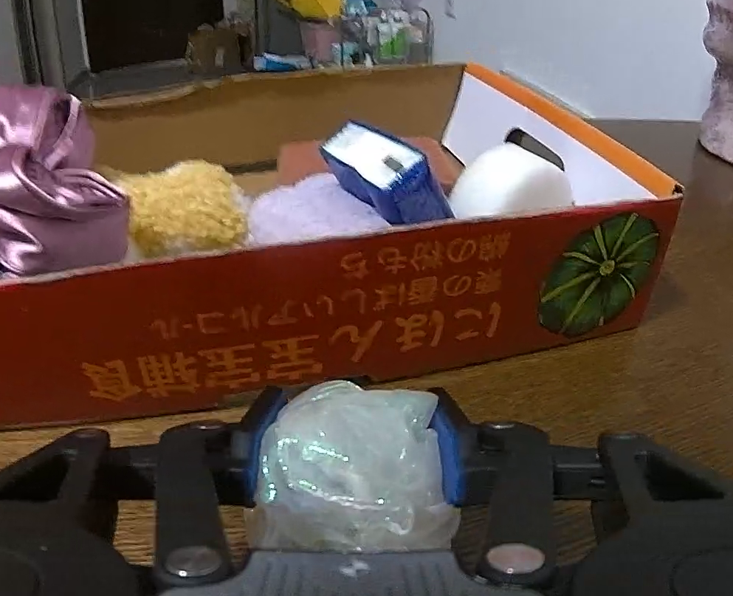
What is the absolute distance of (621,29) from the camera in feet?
2.800

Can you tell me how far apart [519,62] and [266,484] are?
1.357 m

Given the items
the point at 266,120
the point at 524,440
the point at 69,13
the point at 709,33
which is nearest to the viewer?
the point at 524,440

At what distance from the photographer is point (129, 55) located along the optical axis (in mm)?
3939

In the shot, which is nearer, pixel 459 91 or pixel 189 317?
pixel 189 317

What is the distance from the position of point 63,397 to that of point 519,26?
134.2 cm

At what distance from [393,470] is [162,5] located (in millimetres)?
4652

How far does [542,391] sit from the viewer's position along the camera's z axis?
0.683 feet

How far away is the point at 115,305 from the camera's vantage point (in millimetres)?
158

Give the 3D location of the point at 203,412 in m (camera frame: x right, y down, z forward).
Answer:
(-0.061, 0.044, 0.199)

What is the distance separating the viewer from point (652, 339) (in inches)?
9.15

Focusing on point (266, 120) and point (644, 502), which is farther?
point (266, 120)

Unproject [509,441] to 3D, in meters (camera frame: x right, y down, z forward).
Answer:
(0.027, 0.027, 0.099)

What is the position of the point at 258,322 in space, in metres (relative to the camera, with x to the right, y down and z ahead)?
(-0.035, 0.008, 0.177)

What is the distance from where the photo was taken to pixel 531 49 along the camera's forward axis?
1.183 m

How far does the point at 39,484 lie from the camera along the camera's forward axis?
0.079 meters

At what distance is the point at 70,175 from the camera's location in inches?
7.51

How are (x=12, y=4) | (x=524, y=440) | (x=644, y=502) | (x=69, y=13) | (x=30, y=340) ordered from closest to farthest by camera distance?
(x=644, y=502) < (x=524, y=440) < (x=30, y=340) < (x=12, y=4) < (x=69, y=13)

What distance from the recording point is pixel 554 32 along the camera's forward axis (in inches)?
42.16

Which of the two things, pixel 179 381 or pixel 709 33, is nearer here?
pixel 179 381

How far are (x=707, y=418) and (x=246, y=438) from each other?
0.186 meters

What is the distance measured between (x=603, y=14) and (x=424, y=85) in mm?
768

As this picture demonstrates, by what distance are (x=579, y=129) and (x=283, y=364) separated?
191 mm
